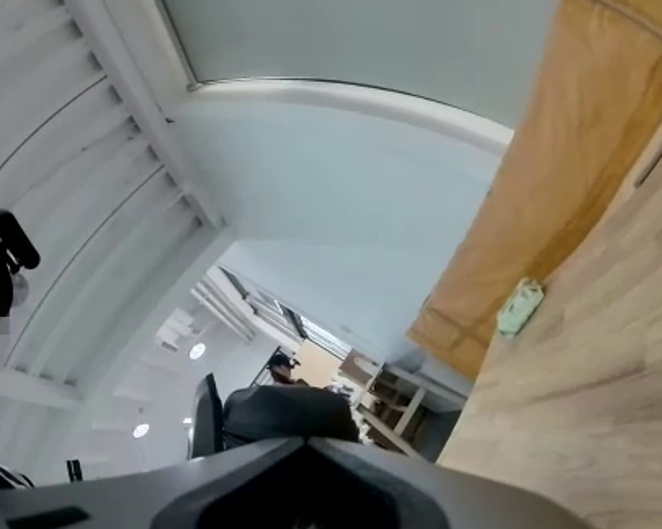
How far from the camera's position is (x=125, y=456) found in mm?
2693

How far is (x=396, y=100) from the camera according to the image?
0.771 m

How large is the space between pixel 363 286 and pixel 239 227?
1153mm

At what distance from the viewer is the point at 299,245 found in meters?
1.647

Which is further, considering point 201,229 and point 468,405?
point 201,229

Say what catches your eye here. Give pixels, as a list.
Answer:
- case [291, 413]

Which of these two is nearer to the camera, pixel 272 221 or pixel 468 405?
pixel 468 405

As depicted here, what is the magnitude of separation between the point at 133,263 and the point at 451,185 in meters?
2.104

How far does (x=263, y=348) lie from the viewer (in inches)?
225.05

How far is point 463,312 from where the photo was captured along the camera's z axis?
1002 millimetres

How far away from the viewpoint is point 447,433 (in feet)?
4.951

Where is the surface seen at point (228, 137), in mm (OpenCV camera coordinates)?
(-511, -673, 1184)

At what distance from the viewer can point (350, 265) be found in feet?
4.792

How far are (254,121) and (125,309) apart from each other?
1803 millimetres

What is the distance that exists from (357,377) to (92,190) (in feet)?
8.881

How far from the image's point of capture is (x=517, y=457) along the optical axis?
0.294 meters

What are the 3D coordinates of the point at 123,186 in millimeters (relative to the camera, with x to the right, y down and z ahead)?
(-1378, -595, 1358)

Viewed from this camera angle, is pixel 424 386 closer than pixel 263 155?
No
